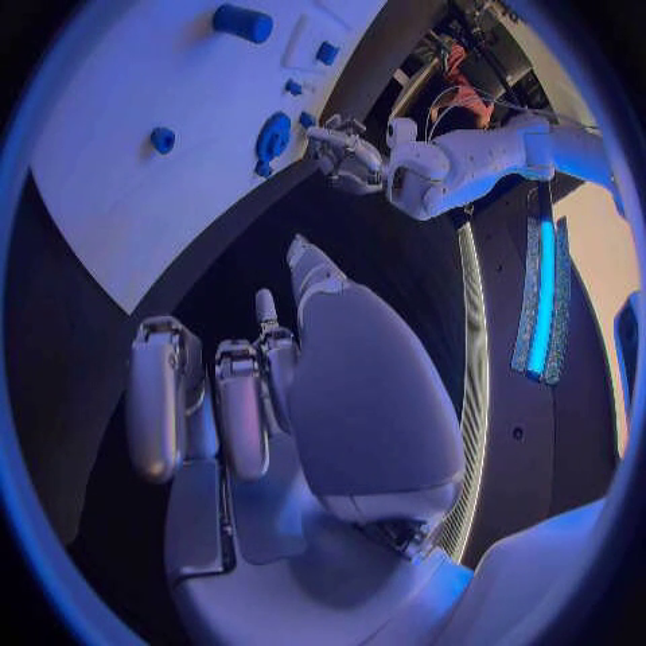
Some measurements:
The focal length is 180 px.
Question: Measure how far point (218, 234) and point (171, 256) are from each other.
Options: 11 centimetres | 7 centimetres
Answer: 11 centimetres

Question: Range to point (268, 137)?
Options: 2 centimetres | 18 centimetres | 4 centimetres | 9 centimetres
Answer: 18 centimetres

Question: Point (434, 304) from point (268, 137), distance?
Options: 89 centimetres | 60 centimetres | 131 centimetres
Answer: 131 centimetres

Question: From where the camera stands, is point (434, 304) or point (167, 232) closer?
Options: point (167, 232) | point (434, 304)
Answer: point (167, 232)

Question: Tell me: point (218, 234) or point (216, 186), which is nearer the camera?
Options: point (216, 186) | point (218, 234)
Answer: point (216, 186)

